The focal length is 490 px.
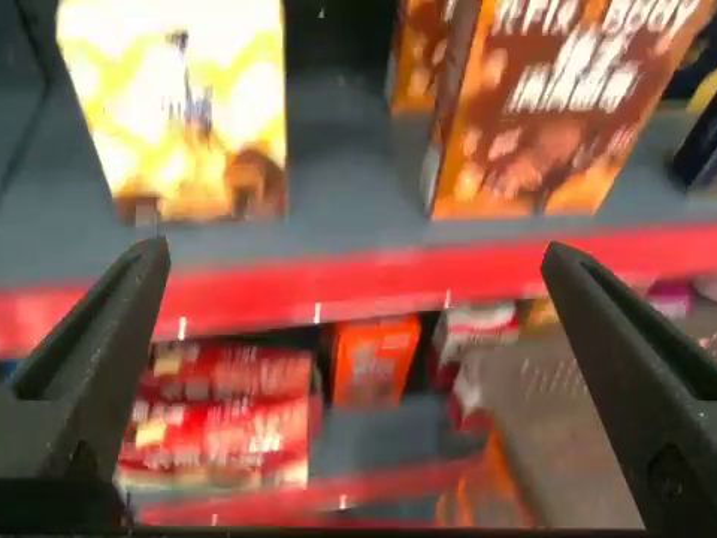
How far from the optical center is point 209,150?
0.301 m

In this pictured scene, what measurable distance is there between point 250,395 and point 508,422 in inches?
13.83

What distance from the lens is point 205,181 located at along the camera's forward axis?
31.9 centimetres

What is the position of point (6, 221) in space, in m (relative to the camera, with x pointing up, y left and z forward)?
(0.035, 0.259, 0.338)

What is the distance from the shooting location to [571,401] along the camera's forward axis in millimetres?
372

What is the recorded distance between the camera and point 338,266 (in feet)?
1.115

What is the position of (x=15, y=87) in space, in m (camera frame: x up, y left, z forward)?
(0.183, 0.345, 0.462)

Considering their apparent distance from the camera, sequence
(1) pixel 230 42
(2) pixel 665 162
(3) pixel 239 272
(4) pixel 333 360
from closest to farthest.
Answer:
1. (1) pixel 230 42
2. (3) pixel 239 272
3. (2) pixel 665 162
4. (4) pixel 333 360

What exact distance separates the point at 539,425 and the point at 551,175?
17.7cm

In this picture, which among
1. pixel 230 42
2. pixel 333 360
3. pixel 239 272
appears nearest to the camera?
pixel 230 42

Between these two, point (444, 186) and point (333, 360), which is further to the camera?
point (333, 360)

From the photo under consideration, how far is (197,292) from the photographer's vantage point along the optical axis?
1.081 ft

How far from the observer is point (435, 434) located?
0.691 metres

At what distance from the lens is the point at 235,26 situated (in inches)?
10.02

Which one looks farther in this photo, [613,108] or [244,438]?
[244,438]

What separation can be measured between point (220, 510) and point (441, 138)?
54.5 cm

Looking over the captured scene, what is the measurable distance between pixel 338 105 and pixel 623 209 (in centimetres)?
26.3

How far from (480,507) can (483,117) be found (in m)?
0.374

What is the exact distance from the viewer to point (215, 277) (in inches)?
12.86

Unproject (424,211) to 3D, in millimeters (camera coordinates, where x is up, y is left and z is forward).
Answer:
(44, -50, 375)

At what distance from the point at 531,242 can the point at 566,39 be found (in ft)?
0.454

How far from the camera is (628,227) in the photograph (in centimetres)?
38.2

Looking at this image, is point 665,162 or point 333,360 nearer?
point 665,162
